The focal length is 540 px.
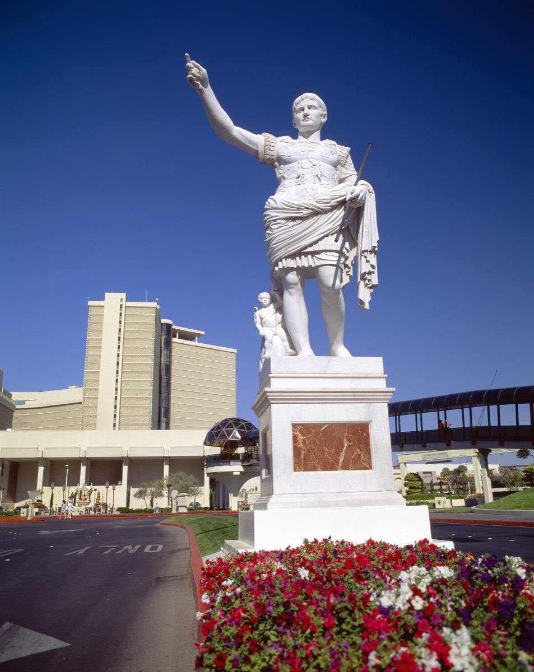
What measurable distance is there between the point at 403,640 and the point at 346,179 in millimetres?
5132

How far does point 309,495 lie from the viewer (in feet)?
15.8

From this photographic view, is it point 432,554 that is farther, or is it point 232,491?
point 232,491

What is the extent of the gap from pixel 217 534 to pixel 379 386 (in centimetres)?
787

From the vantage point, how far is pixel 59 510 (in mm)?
49188

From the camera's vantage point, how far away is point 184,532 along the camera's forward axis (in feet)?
58.2

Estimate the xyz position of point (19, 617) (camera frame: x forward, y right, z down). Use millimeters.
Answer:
(4887, -2237, 2549)

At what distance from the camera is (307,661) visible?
6.88 ft

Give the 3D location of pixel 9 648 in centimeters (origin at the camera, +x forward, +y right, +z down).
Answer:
(384, -183, 222)

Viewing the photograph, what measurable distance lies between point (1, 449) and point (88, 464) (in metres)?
9.48

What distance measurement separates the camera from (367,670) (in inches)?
76.5

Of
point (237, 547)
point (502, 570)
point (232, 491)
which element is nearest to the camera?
point (502, 570)

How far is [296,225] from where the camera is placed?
581 centimetres

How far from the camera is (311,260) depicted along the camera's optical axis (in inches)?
228

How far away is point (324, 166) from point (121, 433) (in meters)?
57.0

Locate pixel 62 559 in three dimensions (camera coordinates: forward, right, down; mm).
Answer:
(10297, -3901, 4259)

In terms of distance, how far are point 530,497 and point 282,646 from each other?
22.2 metres

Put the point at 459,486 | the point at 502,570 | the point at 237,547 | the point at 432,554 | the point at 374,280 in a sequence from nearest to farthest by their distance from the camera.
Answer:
1. the point at 502,570
2. the point at 432,554
3. the point at 237,547
4. the point at 374,280
5. the point at 459,486

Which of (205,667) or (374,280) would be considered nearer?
(205,667)

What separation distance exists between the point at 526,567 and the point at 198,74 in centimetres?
539

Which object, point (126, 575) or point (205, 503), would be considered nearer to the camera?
point (126, 575)

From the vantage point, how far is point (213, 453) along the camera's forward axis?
188ft

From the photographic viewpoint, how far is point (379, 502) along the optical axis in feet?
16.0
